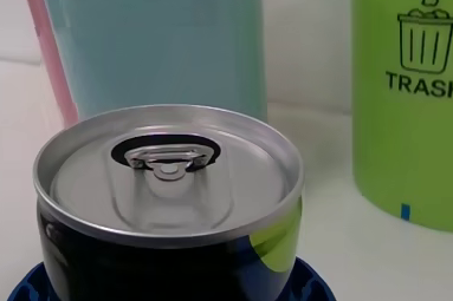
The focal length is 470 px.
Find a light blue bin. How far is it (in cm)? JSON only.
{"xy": [196, 23], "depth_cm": 28.1}
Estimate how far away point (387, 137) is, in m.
0.348
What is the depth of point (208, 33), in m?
0.287
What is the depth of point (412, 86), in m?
0.315
